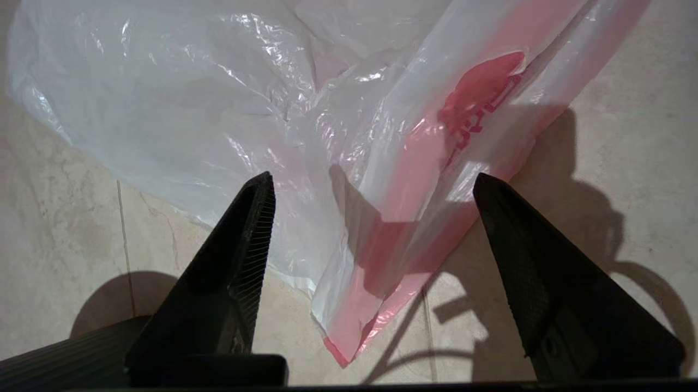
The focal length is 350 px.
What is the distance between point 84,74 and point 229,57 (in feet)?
0.43

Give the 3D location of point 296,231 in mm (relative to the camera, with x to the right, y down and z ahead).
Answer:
(-40, 26, 268)

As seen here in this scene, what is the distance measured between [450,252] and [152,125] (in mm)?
262

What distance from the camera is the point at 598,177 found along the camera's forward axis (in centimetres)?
23.2

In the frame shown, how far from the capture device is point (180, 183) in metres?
0.31

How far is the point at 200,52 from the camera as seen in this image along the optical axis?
0.854ft

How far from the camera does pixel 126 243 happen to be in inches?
14.78

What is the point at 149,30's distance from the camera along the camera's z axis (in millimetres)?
261

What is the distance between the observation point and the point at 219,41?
0.844 ft

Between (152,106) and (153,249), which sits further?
(153,249)

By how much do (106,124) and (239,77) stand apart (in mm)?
134

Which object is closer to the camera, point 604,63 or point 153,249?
point 604,63

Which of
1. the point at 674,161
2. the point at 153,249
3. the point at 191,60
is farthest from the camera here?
the point at 153,249

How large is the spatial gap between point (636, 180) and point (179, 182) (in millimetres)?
347

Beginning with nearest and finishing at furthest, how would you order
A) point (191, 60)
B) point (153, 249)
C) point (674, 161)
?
point (674, 161) < point (191, 60) < point (153, 249)

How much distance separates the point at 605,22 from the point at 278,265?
11.20 inches

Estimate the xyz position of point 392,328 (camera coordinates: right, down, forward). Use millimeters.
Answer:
(35, 106, 284)

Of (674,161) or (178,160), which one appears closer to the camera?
(674,161)

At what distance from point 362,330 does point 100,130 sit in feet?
0.91

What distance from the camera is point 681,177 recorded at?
218 millimetres

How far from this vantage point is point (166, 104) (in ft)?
0.92

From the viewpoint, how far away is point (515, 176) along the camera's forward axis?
247 millimetres

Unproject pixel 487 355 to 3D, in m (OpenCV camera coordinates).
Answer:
(0.104, 0.120, 0.263)
